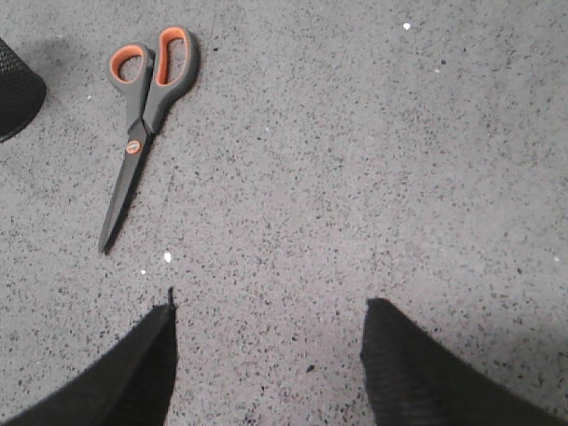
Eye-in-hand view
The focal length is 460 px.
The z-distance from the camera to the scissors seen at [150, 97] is 35.0 cm.
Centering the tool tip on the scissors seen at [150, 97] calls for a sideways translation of 9.0 cm to the left.
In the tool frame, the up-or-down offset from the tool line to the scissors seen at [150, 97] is 2.9 cm up.
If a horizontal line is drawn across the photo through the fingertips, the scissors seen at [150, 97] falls above it.
